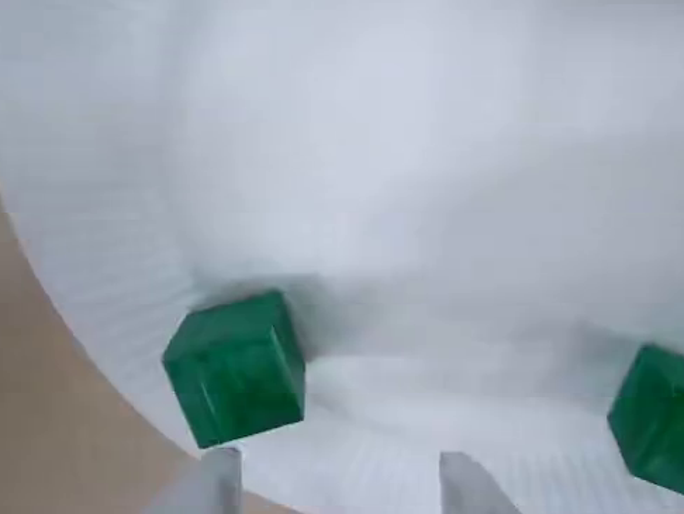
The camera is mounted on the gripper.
- What's the distance from my viewpoint to point (420,459)? Tell me briefly.
- By my estimate, point (420,459) is 11.9 centimeters from the camera.
- Where along the depth axis is point (621,293), counting from the camera? Tell me briefly.
- Measured from the camera, point (621,293) is 10.6 centimeters away.
- Nearer to camera: point (424,455), or point (337,64)? Use a full sentence.
- Of the two, point (424,455) and point (337,64), the one nearest the camera is point (337,64).
- quick q: point (666,285) under 5.9 centimeters from the cam?
- No.
- Q: distance between point (666,285) and point (424,455)? Use a full sentence.
- A string stretched from point (666,285) to point (424,455) would measure 6.5 centimeters.
- Find the depth of point (660,444). Tell me briefly.
- Measured from the camera, point (660,444) is 9.6 centimeters away.
- At what distance from the camera does point (317,34) appear? Tell me briefly.
- The depth of point (317,34) is 9.1 centimeters.
